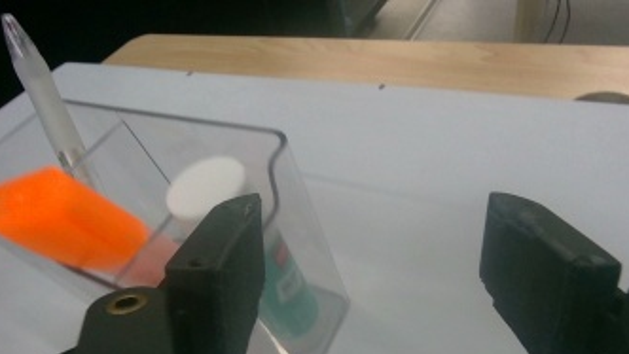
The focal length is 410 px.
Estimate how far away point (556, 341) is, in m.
0.078
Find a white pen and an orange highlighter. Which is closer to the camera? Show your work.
White pen: at (31, 67), depth ≈ 16.6 cm
Orange highlighter: at (42, 211), depth ≈ 10.8 cm
Depths: 10.8 < 16.6
Closer to the camera: orange highlighter
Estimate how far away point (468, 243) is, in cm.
21.0
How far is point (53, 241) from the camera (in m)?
0.115
